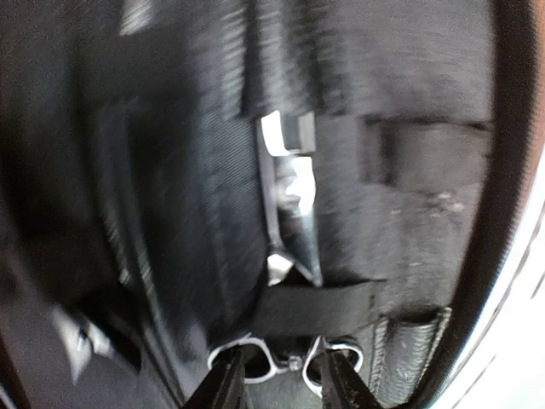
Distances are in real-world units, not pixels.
I want to know how far point (353, 292) is from point (104, 205).
About 7.9 cm
Range to point (104, 205)?
About 7.1 cm
Where along the depth axis is point (254, 275), counting from the camera?
About 8.2 cm
